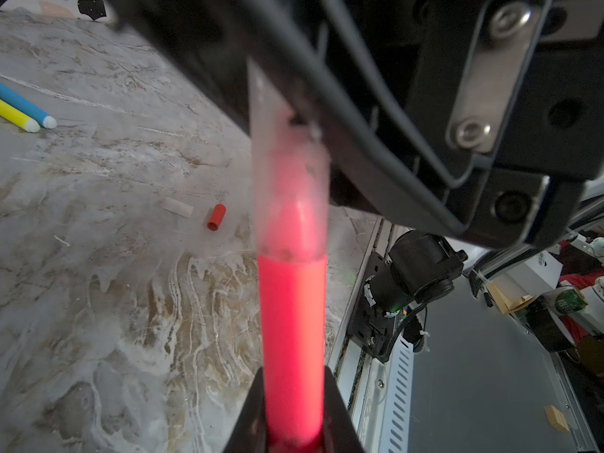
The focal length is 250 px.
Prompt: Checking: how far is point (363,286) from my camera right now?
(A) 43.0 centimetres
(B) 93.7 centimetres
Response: (A)

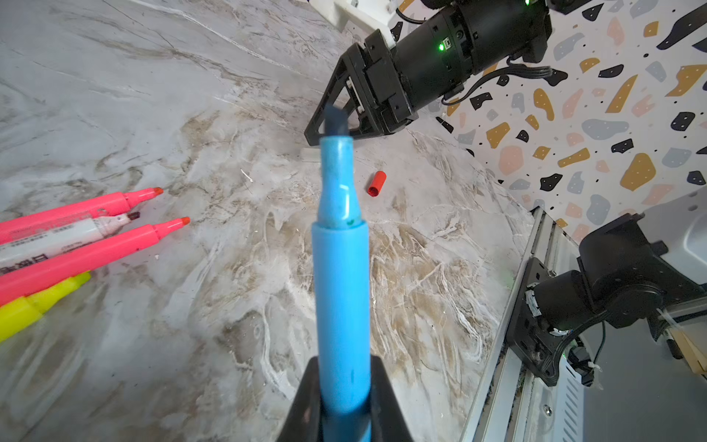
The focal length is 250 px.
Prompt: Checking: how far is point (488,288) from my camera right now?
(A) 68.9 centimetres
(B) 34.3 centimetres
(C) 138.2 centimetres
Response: (B)

